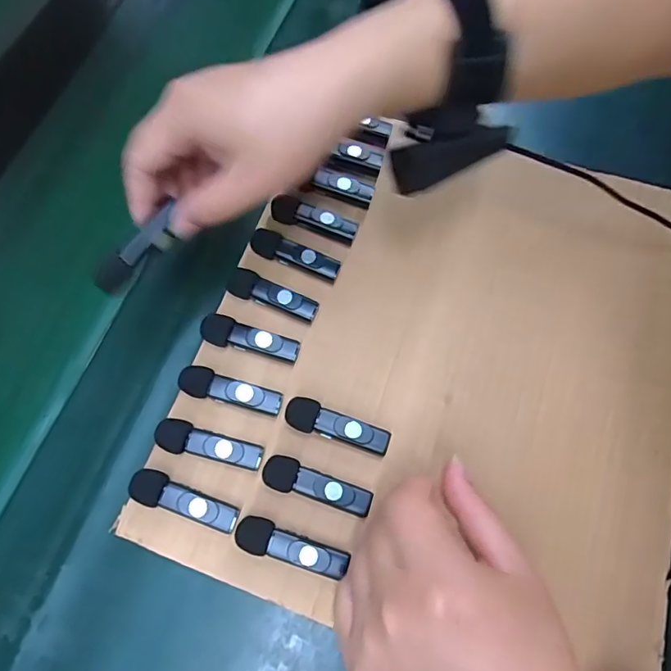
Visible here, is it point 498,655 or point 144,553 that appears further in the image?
point 144,553

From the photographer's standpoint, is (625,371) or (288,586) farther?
(625,371)

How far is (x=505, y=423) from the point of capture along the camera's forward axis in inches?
12.61

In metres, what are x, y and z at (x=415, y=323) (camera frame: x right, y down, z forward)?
(0.052, -0.008, 0.343)

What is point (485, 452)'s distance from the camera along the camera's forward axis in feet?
1.022

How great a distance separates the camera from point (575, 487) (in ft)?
0.999

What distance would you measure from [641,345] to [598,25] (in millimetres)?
197

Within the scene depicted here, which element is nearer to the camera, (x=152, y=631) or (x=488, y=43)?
(x=488, y=43)

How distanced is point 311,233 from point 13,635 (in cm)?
30.1

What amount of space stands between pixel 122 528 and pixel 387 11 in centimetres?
30.9

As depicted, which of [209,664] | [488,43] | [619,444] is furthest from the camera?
[619,444]

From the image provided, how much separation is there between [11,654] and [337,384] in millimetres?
235

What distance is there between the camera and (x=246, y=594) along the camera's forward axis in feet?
0.930

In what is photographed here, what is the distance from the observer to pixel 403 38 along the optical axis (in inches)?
9.47

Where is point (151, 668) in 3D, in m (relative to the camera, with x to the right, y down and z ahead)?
(-0.100, 0.181, 0.271)

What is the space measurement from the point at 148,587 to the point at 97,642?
3.7 cm

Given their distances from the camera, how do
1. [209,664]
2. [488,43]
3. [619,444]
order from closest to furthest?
[488,43] → [209,664] → [619,444]

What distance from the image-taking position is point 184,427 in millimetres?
303

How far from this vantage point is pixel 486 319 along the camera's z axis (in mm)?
345

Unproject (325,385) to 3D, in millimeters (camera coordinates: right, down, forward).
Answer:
(-7, 32, 329)

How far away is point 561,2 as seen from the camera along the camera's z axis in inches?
9.76

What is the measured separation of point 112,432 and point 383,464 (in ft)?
0.554

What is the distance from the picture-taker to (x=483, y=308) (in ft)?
1.136
